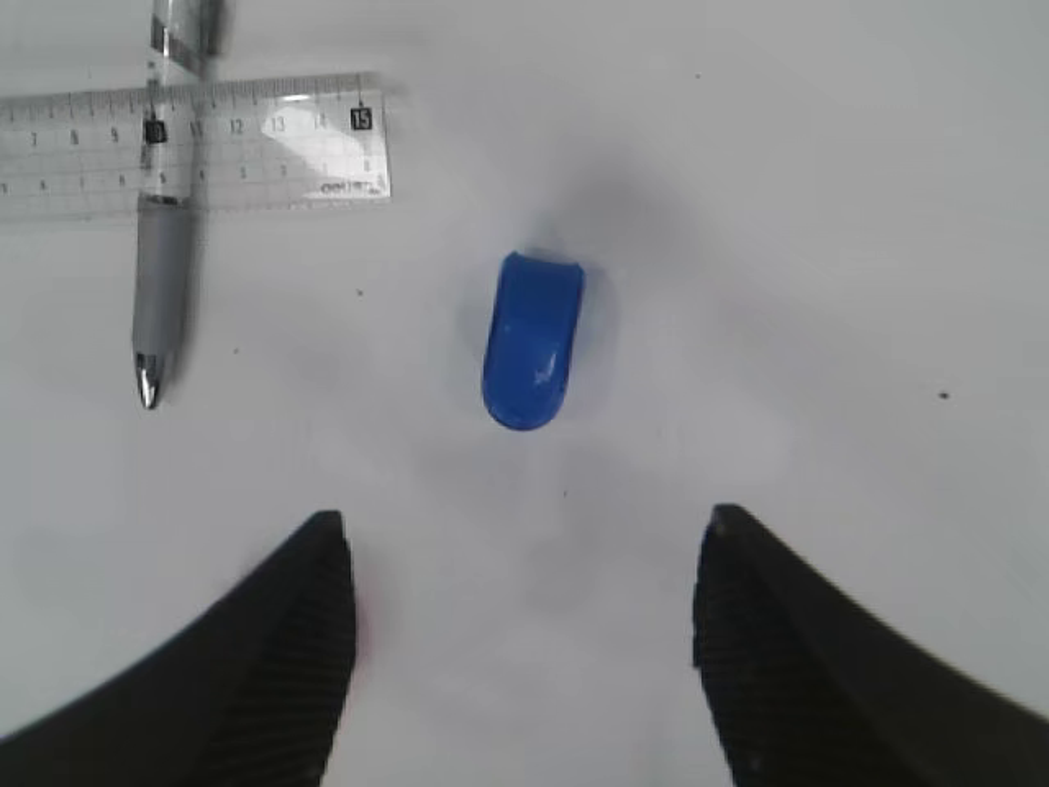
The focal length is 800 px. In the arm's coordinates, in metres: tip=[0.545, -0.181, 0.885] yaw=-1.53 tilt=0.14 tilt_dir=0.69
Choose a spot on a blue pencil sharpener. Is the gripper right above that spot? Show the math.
Blue pencil sharpener: at (533, 343)
Where the gripper would land: (537, 395)
Gap right in the picture ≈ -0.002 m
Gap up in the picture ≈ 0.010 m
Picture right, in the arm's axes = (cos(yaw), sin(yaw)) = (cos(-1.53), sin(-1.53)) = (0.041, -0.999)
Picture up, in the arm's axes = (-sin(yaw), cos(yaw)) = (0.999, 0.041)
Move = gap right · picture right + gap up · picture up = -0.002 · (0.041, -0.999) + 0.010 · (0.999, 0.041) = (0.010, 0.002) m
Target = tip + move = (0.545, -0.181) + (0.010, 0.002) = (0.555, -0.179) m
Length of the move = √(0.010² + 0.002²) = 0.010 m
Lined up (within 0.02 m)? 0.010 < 0.02, so yes
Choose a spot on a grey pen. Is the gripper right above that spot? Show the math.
Grey pen: at (166, 246)
Where the gripper would land: (537, 395)
Gap right in the picture ≈ -0.094 m
Gap up in the picture ≈ 0.026 m
Picture right, in the arm's axes = (cos(yaw), sin(yaw)) = (cos(-1.53), sin(-1.53)) = (0.041, -0.999)
Picture up, in the arm's axes = (-sin(yaw), cos(yaw)) = (0.999, 0.041)
Move = gap right · picture right + gap up · picture up = -0.094 · (0.041, -0.999) + 0.026 · (0.999, 0.041) = (0.022, 0.095) m
Target = tip + move = (0.545, -0.181) + (0.022, 0.095) = (0.567, -0.086) m
Length of the move = √(0.022² + 0.095²) = 0.098 m
Lined up (within 0.02 m)? 0.098 ≥ 0.02, so no
